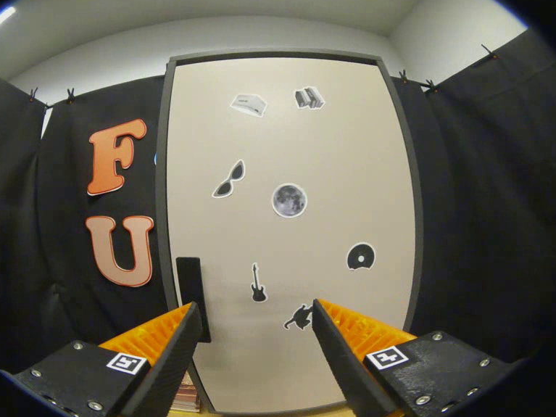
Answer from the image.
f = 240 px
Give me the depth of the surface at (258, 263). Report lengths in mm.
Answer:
302 mm.
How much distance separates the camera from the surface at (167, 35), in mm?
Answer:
1145 mm.
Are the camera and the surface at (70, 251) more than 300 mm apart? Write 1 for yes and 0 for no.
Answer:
1
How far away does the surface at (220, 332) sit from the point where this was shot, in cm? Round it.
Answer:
29 cm.
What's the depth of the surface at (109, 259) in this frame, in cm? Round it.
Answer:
73 cm.
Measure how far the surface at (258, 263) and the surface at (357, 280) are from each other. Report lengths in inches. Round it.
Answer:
6 in.
